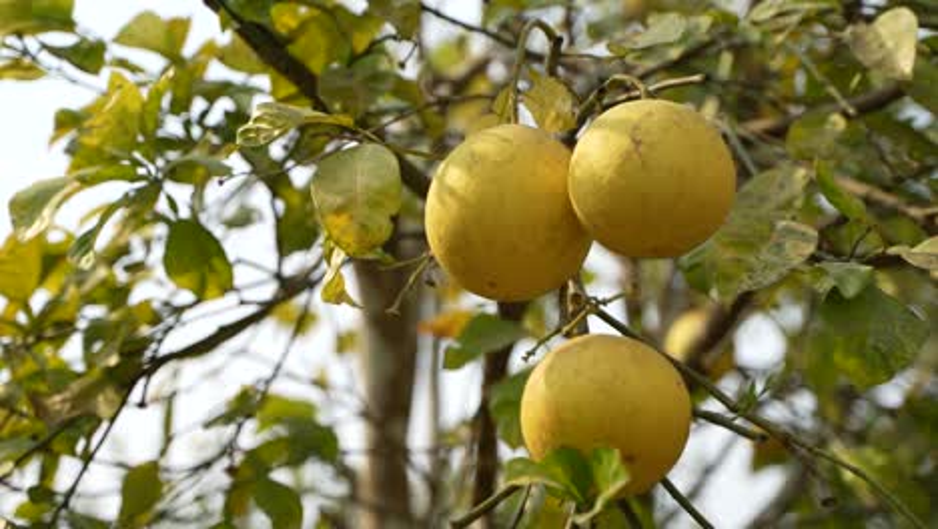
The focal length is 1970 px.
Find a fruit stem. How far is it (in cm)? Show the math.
Pixel: (524, 55)
Opposite edges: (510, 121), (548, 25)
Apparent size = sqrt((548 - 510)^2 + (121 - 25)^2) = 103 px
True size: about 8.0 cm
Distance from the camera = focal length * true size / apparent size = 1970 * 8.0 / 103 = 153.0 cm
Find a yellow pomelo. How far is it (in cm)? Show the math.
Pixel: (506, 215)
Opposite edges: (492, 129), (520, 299)
Apparent size = sqrt((520 - 492)^2 + (299 - 129)^2) = 172 px
True size: about 11.7 cm
Distance from the camera = focal length * true size / apparent size = 1970 * 11.7 / 172 = 134.0 cm
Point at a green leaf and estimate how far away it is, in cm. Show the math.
Pixel: (754, 237)
Opposite edges: (708, 289), (806, 173)
Apparent size = sqrt((806 - 708)^2 + (289 - 173)^2) = 152 px
True size: about 12.3 cm
Distance from the camera = focal length * true size / apparent size = 1970 * 12.3 / 152 = 159.4 cm
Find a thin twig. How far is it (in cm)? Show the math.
Pixel: (730, 425)
Opposite edges: (694, 409), (766, 439)
Apparent size = sqrt((766 - 694)^2 + (439 - 409)^2) = 78 px
True size: about 5.8 cm
Distance from the camera = focal length * true size / apparent size = 1970 * 5.8 / 78 = 146.5 cm
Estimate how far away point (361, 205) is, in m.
1.373
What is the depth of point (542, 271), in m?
1.352
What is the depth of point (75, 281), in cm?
197.9
